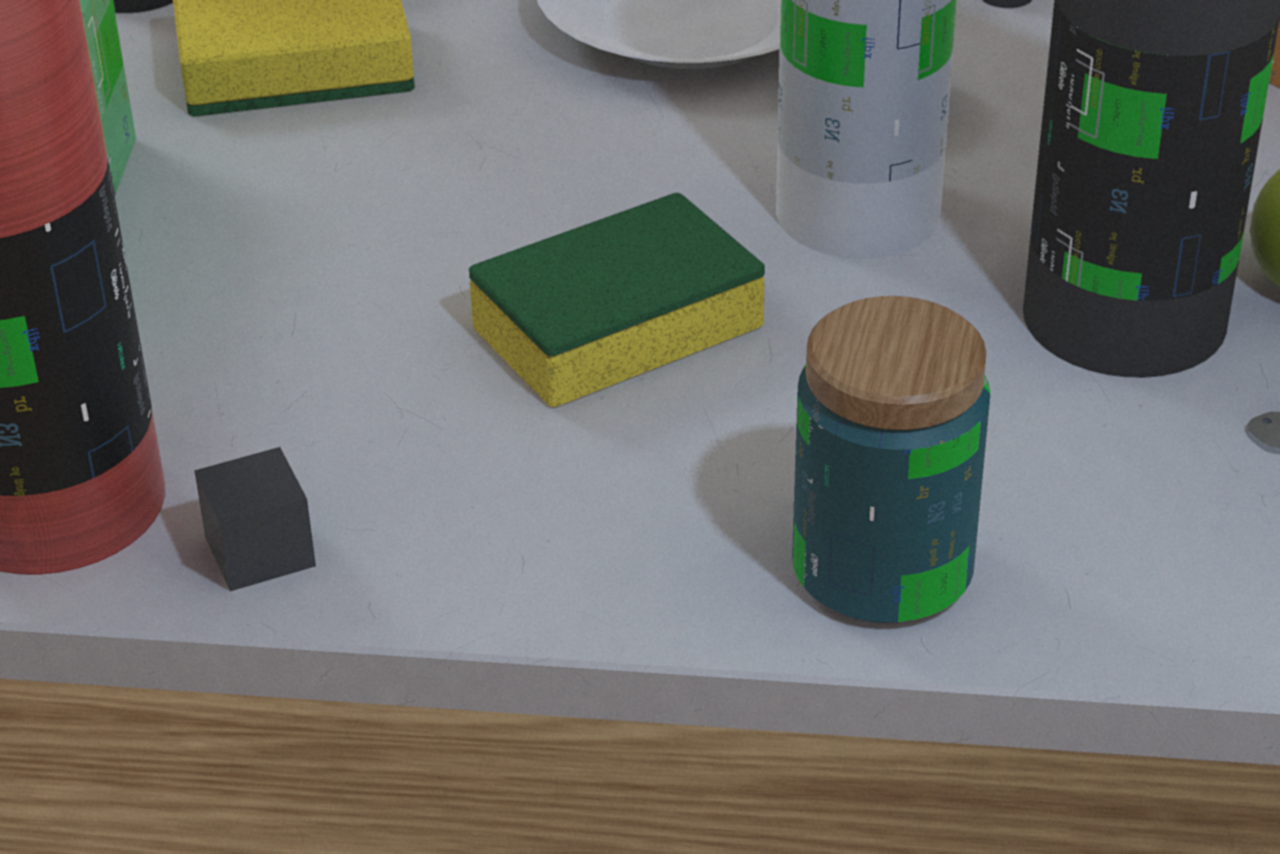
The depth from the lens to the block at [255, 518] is 36.2 inches.
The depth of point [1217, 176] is 38.4 inches.
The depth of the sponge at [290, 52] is 47.0 inches.
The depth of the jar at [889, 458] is 33.8 inches.
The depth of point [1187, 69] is 36.9 inches.
